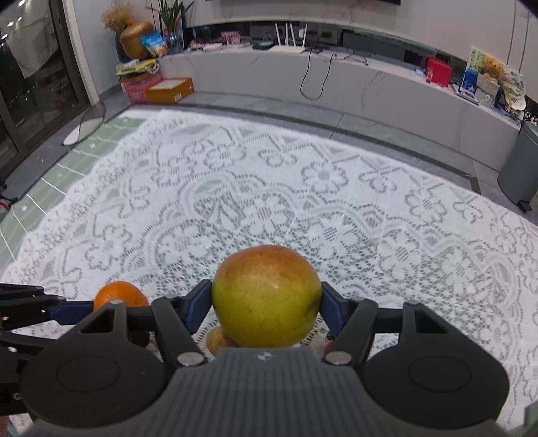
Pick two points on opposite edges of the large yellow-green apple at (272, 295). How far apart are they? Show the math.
Physical span ~ 5.4 cm
Opposite edges: (211, 297), (321, 295)
Span in the image = sqrt((321 - 211)**2 + (297 - 295)**2) = 110 px
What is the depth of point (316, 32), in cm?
115.9
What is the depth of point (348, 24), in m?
1.057
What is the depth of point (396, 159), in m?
1.011
